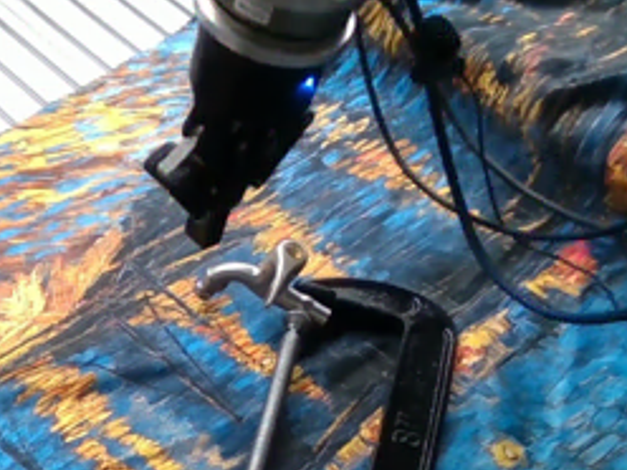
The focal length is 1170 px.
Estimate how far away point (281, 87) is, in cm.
64.2
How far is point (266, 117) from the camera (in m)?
0.657
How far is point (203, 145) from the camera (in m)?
0.678
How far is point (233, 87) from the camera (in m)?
0.645
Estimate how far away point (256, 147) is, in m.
0.711
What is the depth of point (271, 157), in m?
0.741
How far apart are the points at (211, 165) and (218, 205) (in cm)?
3.9
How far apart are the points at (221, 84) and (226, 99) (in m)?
0.009
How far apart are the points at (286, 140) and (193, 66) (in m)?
0.098
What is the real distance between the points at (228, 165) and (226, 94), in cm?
5.9
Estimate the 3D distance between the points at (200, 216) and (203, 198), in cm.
3.1
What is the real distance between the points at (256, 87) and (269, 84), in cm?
0.7
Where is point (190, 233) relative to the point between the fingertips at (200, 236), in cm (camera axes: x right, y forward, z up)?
-0.7, -1.6, -0.1
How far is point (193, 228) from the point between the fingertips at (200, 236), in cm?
2.1
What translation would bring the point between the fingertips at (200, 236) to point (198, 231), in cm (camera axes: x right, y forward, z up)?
-0.2, -2.2, 0.0
